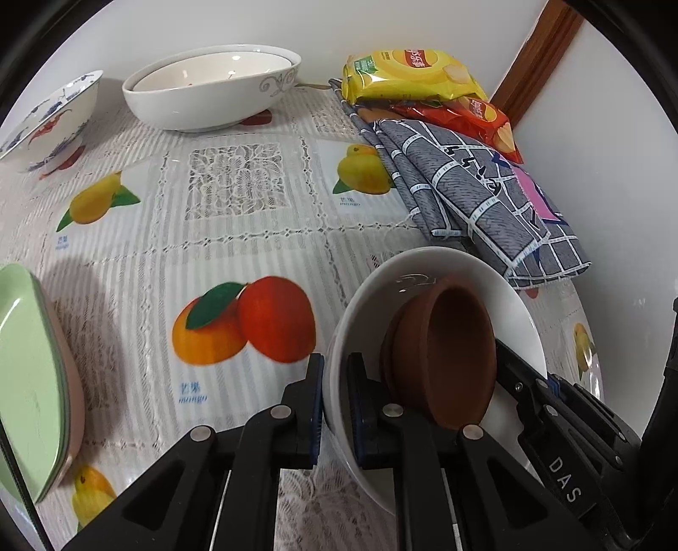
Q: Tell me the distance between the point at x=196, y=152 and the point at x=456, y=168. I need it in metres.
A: Roughly 0.215 metres in a straight line.
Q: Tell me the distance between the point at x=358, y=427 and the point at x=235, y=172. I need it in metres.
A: Roughly 0.196 metres in a straight line.
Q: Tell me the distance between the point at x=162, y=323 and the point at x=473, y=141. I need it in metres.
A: Roughly 0.334 metres in a straight line.
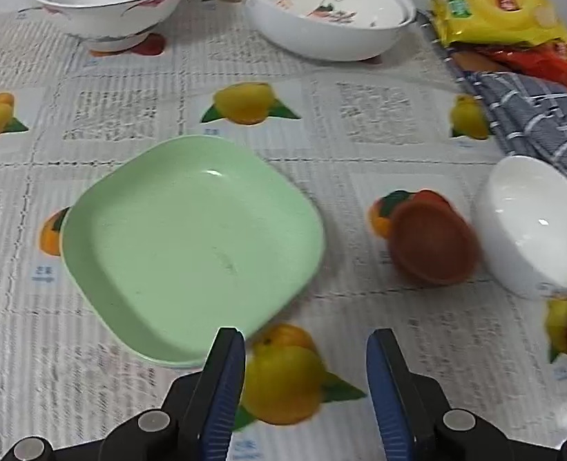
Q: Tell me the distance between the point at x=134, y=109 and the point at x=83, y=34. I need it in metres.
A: Roughly 0.100 metres in a straight line.
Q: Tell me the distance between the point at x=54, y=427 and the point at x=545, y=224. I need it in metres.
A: Roughly 0.396 metres in a straight line.
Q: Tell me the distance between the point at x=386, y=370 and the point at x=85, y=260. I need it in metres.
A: Roughly 0.203 metres in a straight line.
